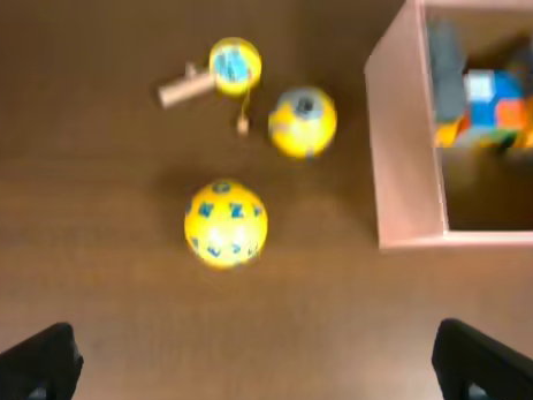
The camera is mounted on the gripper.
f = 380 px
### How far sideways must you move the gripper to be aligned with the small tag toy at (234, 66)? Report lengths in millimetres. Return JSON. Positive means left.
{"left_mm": 24}

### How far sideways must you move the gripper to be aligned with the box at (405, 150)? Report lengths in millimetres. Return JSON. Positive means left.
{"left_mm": -114}

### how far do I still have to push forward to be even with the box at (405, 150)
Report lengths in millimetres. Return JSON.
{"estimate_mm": 212}

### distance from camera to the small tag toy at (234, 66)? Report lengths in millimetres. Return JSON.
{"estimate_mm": 350}

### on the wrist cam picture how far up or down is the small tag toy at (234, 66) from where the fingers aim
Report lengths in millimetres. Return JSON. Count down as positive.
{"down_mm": -37}

